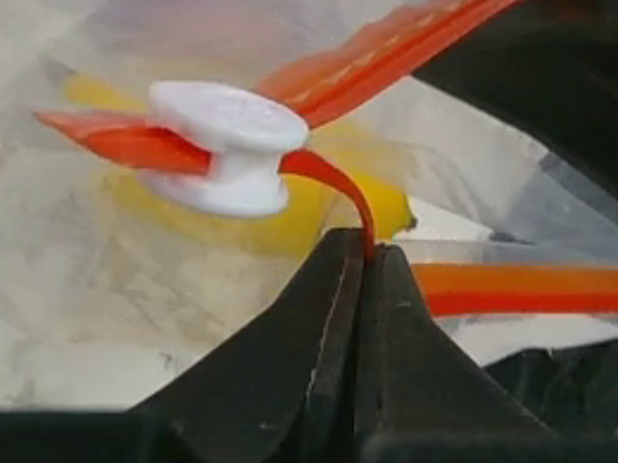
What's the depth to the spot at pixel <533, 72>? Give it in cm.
16.0 centimeters.
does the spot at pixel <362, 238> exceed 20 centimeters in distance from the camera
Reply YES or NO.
NO.
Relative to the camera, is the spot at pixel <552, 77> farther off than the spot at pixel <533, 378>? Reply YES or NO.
NO.
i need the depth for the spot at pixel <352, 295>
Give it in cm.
11.7 centimeters.
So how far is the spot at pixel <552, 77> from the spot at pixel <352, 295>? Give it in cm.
6.6 centimeters.
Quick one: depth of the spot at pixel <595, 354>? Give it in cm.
52.8 centimeters.
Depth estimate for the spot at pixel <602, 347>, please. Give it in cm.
53.0 centimeters.
